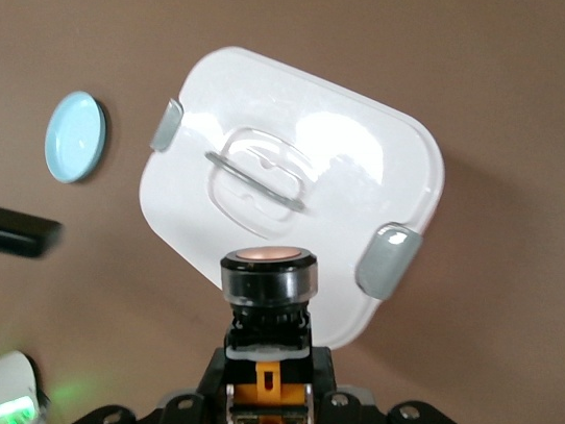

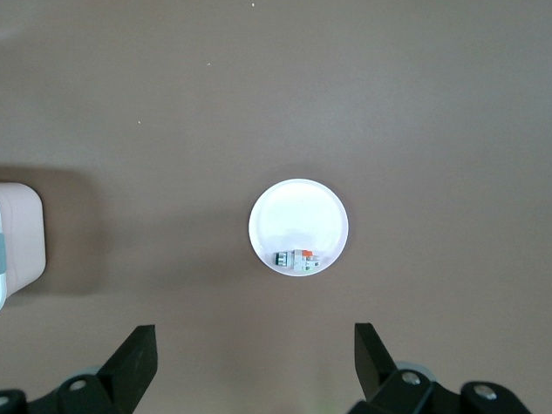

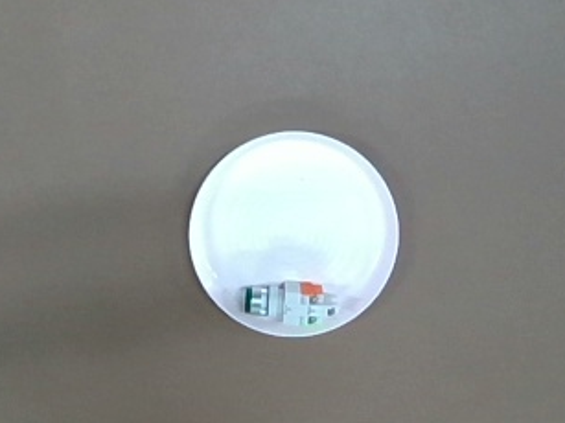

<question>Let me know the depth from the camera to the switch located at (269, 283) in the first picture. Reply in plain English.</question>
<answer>Depth: 0.130 m.</answer>
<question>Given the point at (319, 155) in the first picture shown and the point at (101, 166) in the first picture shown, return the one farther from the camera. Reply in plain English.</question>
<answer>The point at (101, 166) in the first picture shown is deeper.</answer>
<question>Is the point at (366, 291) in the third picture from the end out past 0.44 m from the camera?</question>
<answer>no</answer>
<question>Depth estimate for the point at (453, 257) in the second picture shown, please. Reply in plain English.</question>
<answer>I'd say 0.643 m.</answer>
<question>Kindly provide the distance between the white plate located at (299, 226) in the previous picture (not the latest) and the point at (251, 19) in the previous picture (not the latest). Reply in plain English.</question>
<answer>Estimated: 0.383 m.</answer>
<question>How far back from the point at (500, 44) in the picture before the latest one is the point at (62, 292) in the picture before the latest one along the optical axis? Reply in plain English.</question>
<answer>It's 0.090 m deeper.</answer>
